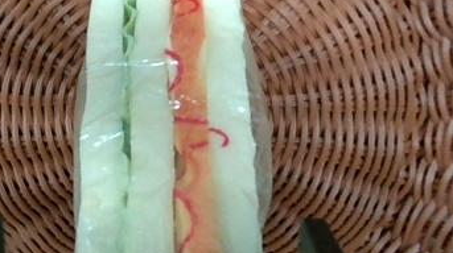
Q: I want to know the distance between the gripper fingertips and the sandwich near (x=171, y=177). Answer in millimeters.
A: 37 mm
